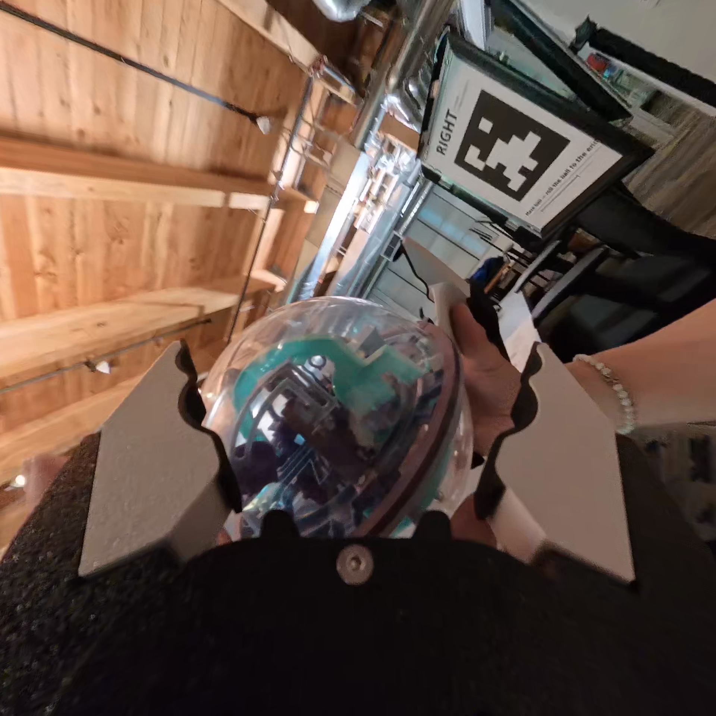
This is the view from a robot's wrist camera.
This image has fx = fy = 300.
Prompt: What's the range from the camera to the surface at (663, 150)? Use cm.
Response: About 301.2cm

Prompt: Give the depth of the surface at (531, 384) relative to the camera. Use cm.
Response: About 9.6cm

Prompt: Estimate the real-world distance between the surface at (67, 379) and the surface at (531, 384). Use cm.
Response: About 406.4cm

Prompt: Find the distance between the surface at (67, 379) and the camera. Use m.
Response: About 2.940m

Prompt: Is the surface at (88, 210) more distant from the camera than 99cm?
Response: Yes

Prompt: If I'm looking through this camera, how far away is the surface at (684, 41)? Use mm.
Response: About 2283mm

